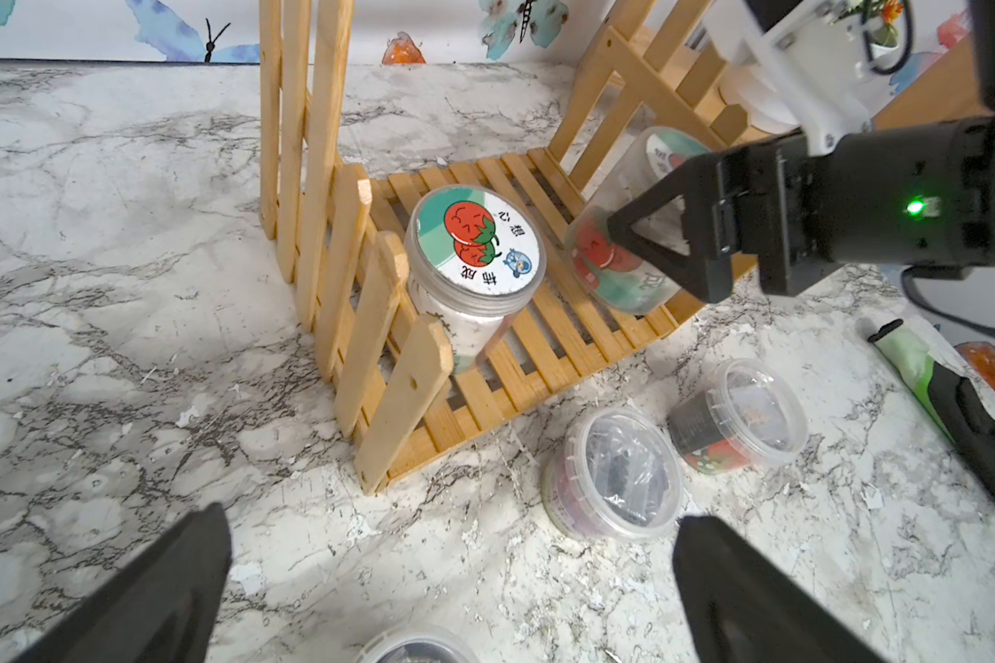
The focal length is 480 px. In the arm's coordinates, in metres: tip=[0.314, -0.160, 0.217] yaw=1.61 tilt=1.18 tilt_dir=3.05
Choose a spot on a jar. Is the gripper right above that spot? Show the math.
Jar: pixel (474, 250)
Going straight down, the gripper lands at: (334, 633)
Gap right in the image: about 0.042 m
Gap up in the image: about 0.156 m
Image right, in the arm's axes = (cos(yaw), sin(yaw)) = (cos(1.61), sin(1.61)) = (-0.039, 0.999)
Image up, in the arm's axes = (-sin(yaw), cos(yaw)) = (-0.999, -0.039)
Move = gap right * image right + gap up * image up = 0.042 * (-0.039, 0.999) + 0.156 * (-0.999, -0.039) = (-0.157, 0.036) m
Target = tip + move = (0.314, -0.160) + (-0.157, 0.036) = (0.157, -0.124) m
Distance to move = sqrt((-0.157)^2 + 0.036^2) = 0.161 m
Lined up (within 0.02 m)? 0.161 >= 0.02, so no
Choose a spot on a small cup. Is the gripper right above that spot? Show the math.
Small cup: pixel (738, 426)
Going straight down, the gripper lands at: (334, 633)
Gap right in the image: about 0.239 m
Gap up in the image: about 0.103 m
Image right, in the arm's axes = (cos(yaw), sin(yaw)) = (cos(1.61), sin(1.61)) = (-0.039, 0.999)
Image up, in the arm's axes = (-sin(yaw), cos(yaw)) = (-0.999, -0.039)
Move = gap right * image right + gap up * image up = 0.239 * (-0.039, 0.999) + 0.103 * (-0.999, -0.039) = (-0.112, 0.235) m
Target = tip + move = (0.314, -0.160) + (-0.112, 0.235) = (0.202, 0.075) m
Distance to move = sqrt((-0.112)^2 + 0.235^2) = 0.260 m
Lined up (within 0.02 m)? 0.260 >= 0.02, so no
